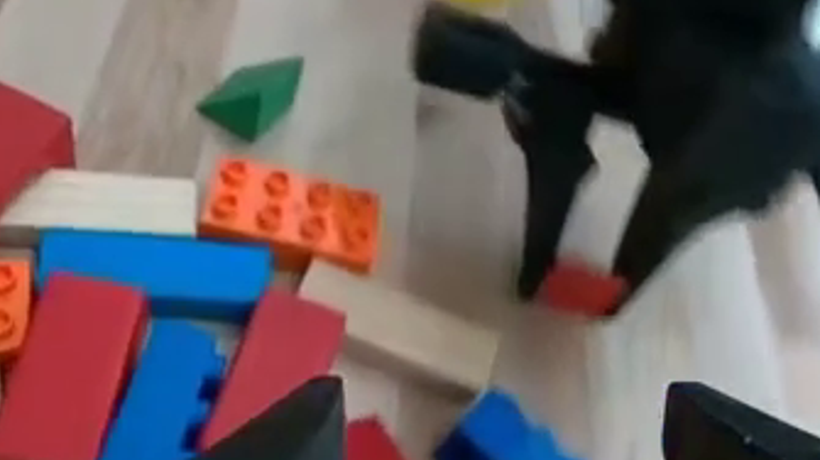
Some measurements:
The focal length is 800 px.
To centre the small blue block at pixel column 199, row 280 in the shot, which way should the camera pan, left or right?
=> left
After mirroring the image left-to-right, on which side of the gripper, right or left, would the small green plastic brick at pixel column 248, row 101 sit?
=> right
